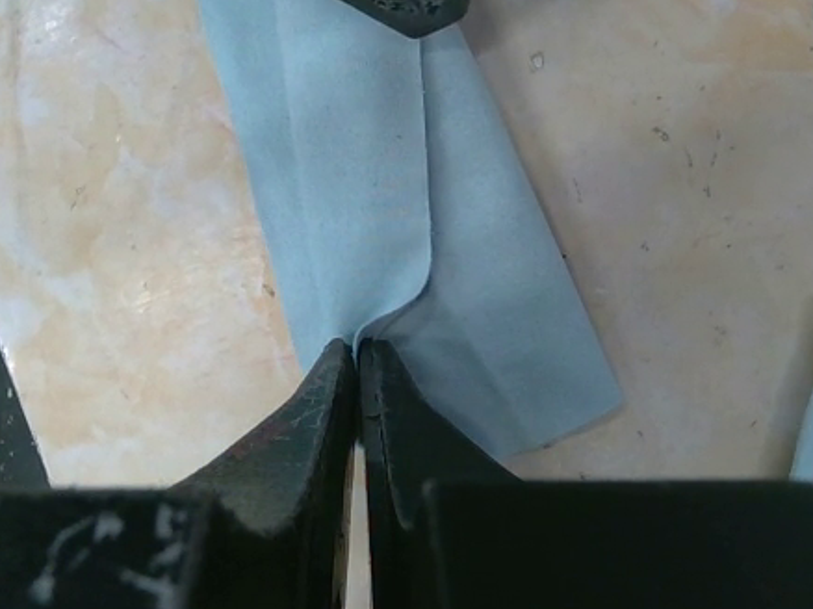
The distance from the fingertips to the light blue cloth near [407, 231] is 2.7 cm.
